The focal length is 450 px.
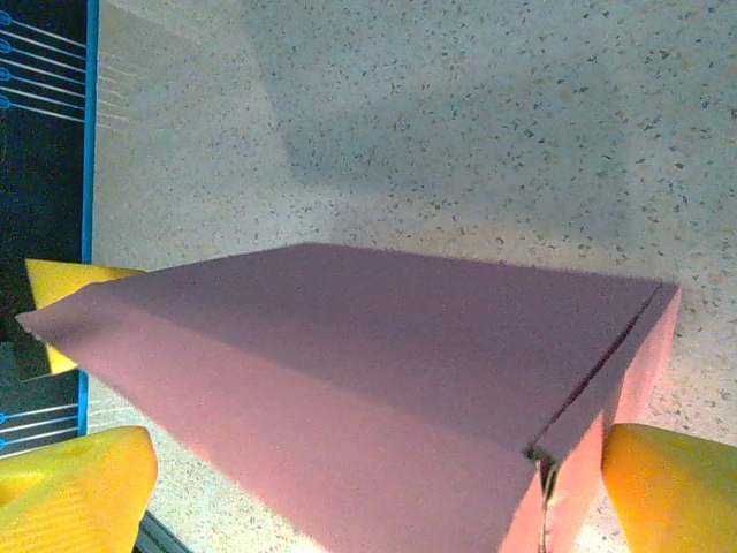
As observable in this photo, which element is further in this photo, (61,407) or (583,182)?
(61,407)

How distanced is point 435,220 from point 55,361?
20.2 centimetres

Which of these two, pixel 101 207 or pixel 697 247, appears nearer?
pixel 697 247

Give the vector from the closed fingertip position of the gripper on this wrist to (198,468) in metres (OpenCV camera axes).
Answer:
(-0.161, 0.139, 0.324)

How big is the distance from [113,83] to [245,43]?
0.308 metres

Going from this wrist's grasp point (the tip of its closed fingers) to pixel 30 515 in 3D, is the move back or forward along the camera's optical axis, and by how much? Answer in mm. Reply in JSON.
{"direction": "back", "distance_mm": 31}

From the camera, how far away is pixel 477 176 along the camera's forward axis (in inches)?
9.05

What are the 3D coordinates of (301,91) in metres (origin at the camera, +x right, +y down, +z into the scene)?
(-0.050, -0.136, 0.323)

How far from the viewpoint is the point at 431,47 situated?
0.817 feet

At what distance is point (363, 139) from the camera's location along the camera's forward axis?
0.283m

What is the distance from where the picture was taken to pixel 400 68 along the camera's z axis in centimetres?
26.4

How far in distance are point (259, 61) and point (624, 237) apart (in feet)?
0.996

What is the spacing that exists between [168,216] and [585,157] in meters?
0.402

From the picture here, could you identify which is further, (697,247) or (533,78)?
(533,78)

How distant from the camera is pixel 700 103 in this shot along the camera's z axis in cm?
16.8

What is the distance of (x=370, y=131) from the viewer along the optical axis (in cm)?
27.8

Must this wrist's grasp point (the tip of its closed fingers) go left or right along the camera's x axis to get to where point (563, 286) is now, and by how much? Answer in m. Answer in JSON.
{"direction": "right", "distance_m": 0.076}

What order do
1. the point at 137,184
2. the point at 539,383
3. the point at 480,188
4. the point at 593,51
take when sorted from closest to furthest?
the point at 539,383, the point at 593,51, the point at 480,188, the point at 137,184

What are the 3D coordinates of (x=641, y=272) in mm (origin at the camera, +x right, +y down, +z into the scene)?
(110, -4, 181)

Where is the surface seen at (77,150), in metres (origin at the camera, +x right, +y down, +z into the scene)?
(-0.438, -0.196, 0.668)

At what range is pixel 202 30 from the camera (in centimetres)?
42.1

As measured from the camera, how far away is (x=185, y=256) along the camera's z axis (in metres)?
0.436

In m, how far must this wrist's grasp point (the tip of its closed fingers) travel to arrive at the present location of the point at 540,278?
0.127

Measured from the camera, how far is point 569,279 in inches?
7.45

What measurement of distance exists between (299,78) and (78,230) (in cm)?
52.9

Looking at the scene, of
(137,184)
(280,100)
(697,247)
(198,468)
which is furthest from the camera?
(137,184)

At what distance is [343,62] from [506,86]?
0.122 m
